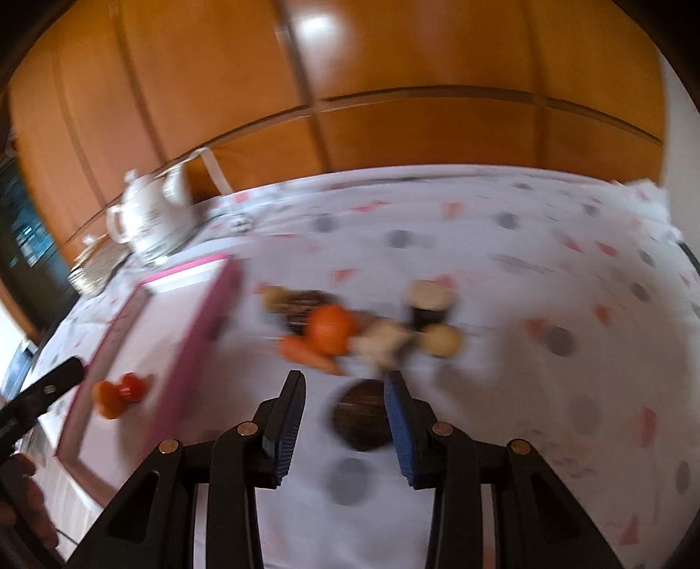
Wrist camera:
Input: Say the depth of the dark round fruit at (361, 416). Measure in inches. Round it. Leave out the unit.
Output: 6
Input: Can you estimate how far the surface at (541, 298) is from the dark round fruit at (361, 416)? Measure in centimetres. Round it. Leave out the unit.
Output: 19
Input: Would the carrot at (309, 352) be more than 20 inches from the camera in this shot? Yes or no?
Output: No
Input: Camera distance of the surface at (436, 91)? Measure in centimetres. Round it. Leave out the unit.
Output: 30
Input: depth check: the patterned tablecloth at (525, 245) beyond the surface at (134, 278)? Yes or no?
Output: No
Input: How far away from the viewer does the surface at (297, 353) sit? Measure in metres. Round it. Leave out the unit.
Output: 0.19
